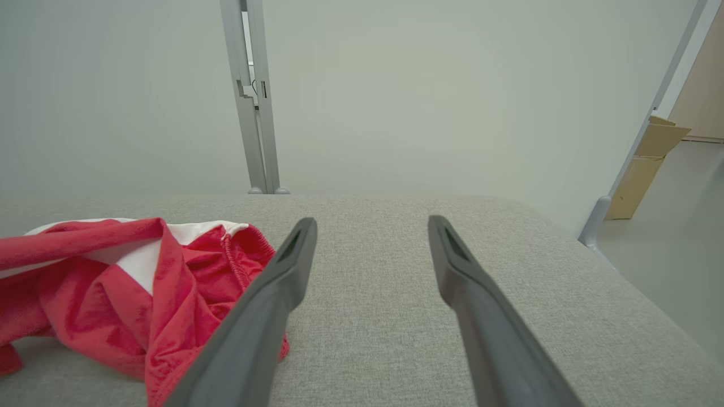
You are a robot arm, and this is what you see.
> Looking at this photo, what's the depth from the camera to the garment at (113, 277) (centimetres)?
18.2 cm.
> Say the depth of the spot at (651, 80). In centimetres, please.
Looks like 64.3 cm.
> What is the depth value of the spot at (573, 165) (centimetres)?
Around 75.0 cm.
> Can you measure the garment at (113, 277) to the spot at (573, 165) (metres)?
Just about 0.944 m.
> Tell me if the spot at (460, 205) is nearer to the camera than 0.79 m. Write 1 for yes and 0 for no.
1
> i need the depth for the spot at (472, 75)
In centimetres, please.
Somewhere near 63.0 cm.
